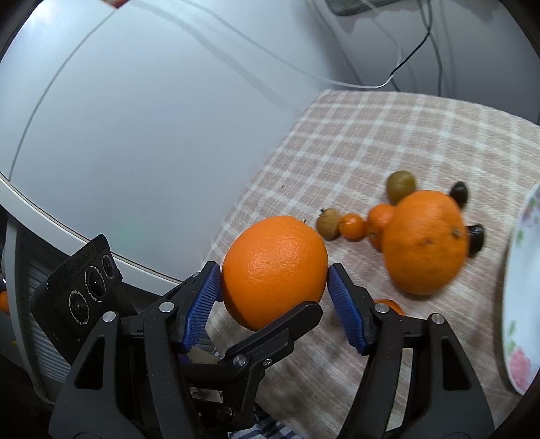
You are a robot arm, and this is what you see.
what is distance of the green fruit located at (400, 186) to the camera
[cm] Return JSON. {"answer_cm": 16.3}
what depth is point (303, 370) at
[cm] Return JSON. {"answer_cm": 15.1}
What depth does the camera see the large orange located at (275, 270) at (cm)? Return JSON. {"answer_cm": 10.0}
What distance is there between the green fruit located at (400, 186) and the brownish fruit located at (328, 222) (cm)? Return JSON. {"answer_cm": 7.9}
Of the two, point (157, 152) and point (376, 201), which one is farther back? Return JSON. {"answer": "point (157, 152)"}
i need the depth for the brownish fruit located at (328, 222)
[cm] Return JSON. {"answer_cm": 19.8}
Going by depth from the camera, is point (182, 89) the nearer one relative to point (378, 285)? Return JSON. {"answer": false}
Point (182, 89) to the large orange located at (275, 270), how far (cm)? Return JSON. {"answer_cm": 28.8}
